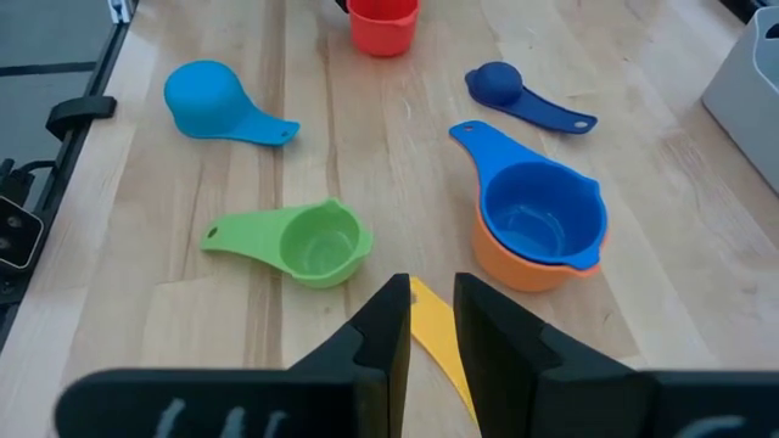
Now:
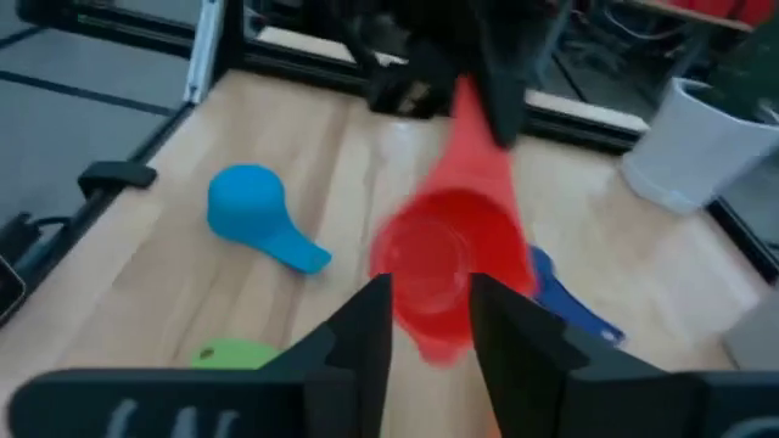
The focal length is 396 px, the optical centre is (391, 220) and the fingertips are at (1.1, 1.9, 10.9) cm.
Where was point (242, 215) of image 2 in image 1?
[207, 113]
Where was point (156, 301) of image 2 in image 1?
[157, 206]
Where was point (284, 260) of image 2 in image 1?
[258, 142]
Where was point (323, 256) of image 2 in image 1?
[292, 126]
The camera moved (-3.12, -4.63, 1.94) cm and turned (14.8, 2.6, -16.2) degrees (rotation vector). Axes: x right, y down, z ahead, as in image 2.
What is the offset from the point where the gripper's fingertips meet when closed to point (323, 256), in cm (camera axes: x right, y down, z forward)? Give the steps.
Match in image 1: (292, 126)
Lens distortion: small
Without the rotation = (292, 126) rotated by (-14.8, -2.6, 16.2) degrees = (292, 203)
Shift in y = 203 − 256 = -53 px
Pixels from centre = 203 − 220 = -17 px
Depth = (focal length × move down − pixels from centre × move ahead) ÷ shift = (396 × (-4.63) − (-17) × 1.94) ÷ (-53) = (-1833.48 − (-32.98)) ÷ (-53) = -1800.5 ÷ (-53) = 34.0 cm
Right of the camera = (x − centre x) × depth ÷ focal length = (323 − 391) × 34.0 ÷ 396 = -5.8 cm
Down from the camera = (y − centre y) × depth ÷ focal length = (256 − 220) × 34.0 ÷ 396 = 3.1 cm
From the fingertips = (right, down, depth) − fingertips = (-5.8, 3.1, 34.0) − (1.1, 1.9, 10.9) = (-6.9, 1.2, 23.1) cm
Between the fingers? no
